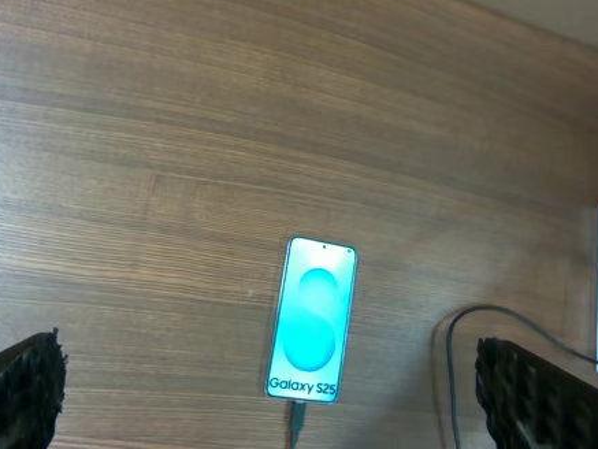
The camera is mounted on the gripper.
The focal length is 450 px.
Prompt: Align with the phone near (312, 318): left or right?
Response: right

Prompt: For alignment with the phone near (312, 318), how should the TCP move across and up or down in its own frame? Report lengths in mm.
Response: right: 32 millimetres, down: 207 millimetres

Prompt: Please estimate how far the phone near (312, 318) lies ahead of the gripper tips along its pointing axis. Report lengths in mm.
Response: ~255 millimetres

